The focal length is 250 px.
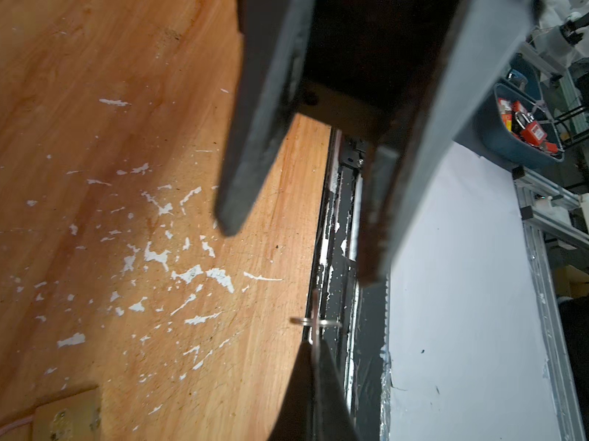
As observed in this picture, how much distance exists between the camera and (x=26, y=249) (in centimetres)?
26.2

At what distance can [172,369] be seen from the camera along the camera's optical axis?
0.272 metres

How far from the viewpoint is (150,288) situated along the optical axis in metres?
0.285

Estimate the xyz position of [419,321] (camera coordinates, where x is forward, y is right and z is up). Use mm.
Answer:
(385, 200, -149)

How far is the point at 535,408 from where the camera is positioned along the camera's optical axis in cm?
41.3

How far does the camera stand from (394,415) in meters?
0.330

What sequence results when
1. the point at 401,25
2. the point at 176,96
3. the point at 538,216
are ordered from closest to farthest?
the point at 401,25
the point at 176,96
the point at 538,216

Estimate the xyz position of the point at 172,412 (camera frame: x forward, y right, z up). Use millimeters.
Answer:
(262, -120, -178)

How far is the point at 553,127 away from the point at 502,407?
66.1 centimetres

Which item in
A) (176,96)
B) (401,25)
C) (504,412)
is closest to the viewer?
(401,25)

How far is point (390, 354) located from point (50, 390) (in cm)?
37.2

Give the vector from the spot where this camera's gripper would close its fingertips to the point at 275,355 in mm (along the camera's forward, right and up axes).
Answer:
(210, -28, -103)

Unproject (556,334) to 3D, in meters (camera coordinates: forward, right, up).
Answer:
(0.489, 0.552, -0.225)

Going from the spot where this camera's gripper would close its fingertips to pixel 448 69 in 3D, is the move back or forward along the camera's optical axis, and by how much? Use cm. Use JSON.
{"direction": "back", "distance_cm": 3.8}

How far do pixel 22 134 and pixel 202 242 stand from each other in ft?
0.698

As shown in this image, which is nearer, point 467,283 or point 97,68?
point 97,68

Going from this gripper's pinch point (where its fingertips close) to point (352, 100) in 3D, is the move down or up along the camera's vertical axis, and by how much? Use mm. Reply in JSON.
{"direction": "up", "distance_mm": 98}

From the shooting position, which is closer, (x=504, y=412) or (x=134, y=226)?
(x=134, y=226)

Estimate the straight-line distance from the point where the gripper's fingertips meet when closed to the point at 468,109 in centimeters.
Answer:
9.0

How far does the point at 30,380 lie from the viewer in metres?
0.239

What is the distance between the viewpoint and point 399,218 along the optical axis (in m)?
0.057

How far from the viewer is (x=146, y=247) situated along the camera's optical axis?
0.294m

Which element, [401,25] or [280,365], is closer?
[401,25]

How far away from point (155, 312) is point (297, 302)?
0.162 m

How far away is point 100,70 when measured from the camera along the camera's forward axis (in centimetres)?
33.1

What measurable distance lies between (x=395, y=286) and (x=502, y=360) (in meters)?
0.247

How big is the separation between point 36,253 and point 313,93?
1.023 feet
